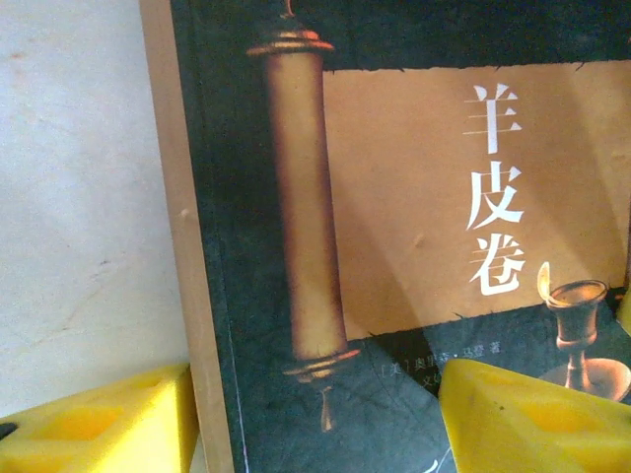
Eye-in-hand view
I'd like the distance from the camera to the spot at pixel (129, 439). Answer: 6.1cm.
The spot at pixel (304, 162) — depth? Answer: 8.1cm.
How far away does the pale counter at (69, 197) sit from the point where this was shot? Answer: 8.3cm.
distance from camera to the spot at pixel (198, 378)? Answer: 8.2cm.
Quick one: depth of the spot at pixel (279, 176)? Answer: 8.1cm.
